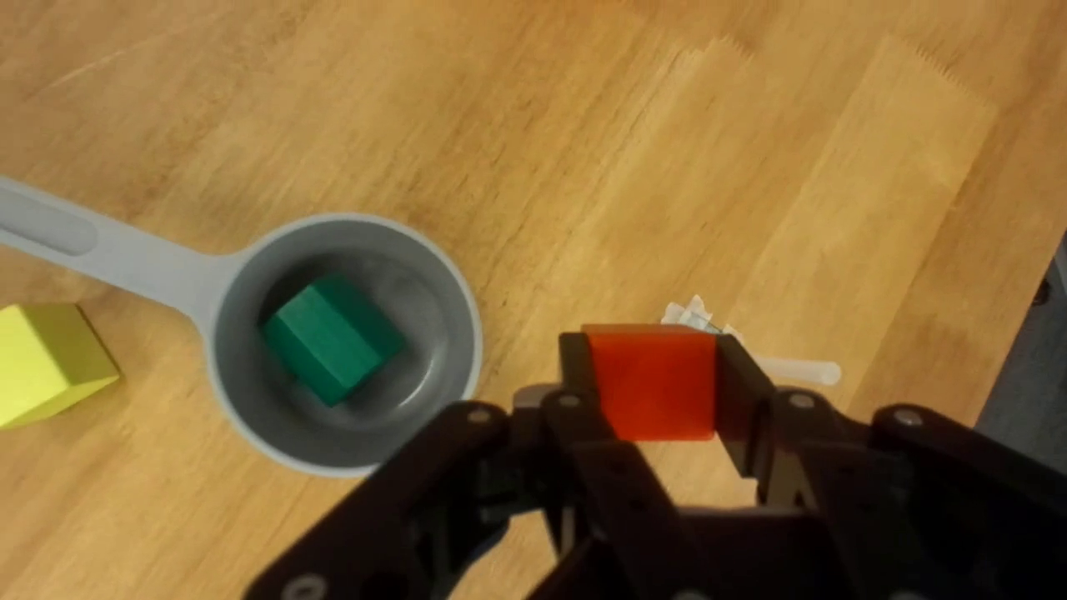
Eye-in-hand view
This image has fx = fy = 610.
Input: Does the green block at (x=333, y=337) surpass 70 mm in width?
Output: No.
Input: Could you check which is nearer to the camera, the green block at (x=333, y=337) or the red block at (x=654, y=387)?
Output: The red block.
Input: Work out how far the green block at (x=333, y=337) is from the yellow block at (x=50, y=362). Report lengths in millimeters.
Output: 94 mm.
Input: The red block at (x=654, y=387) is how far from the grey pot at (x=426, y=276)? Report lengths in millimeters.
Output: 112 mm.
